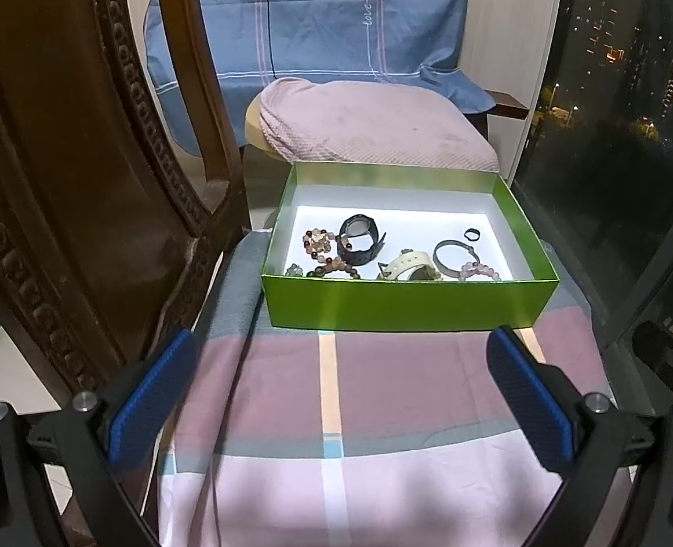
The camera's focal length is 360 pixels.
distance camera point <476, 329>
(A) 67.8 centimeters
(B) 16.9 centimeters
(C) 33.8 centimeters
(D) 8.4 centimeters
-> C
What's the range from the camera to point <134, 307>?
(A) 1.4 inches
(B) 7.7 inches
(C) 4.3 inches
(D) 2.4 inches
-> B
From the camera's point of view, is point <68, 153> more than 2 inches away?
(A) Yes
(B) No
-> A
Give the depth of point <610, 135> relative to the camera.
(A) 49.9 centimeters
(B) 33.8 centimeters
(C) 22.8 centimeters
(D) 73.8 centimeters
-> D
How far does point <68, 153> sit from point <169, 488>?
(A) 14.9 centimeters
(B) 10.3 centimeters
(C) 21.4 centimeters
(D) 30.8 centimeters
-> C
